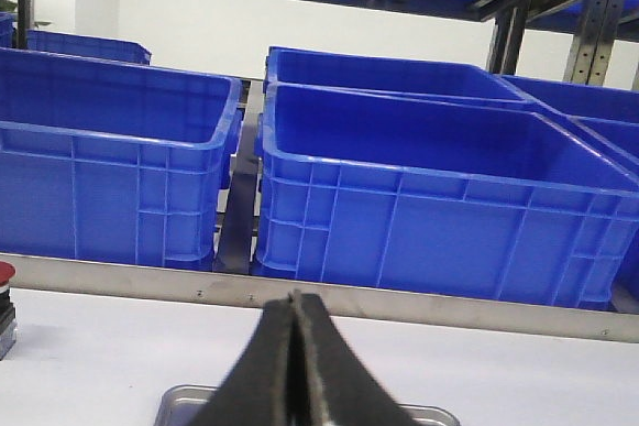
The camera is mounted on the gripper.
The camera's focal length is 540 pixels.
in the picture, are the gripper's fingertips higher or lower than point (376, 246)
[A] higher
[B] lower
[B] lower
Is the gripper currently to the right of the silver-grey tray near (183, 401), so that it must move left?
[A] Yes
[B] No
[A] Yes
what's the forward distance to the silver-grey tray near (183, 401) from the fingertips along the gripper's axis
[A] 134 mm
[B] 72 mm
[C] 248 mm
[C] 248 mm
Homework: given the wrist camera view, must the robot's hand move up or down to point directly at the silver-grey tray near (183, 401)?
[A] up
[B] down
[B] down
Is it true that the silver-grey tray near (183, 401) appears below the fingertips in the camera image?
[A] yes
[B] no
[A] yes
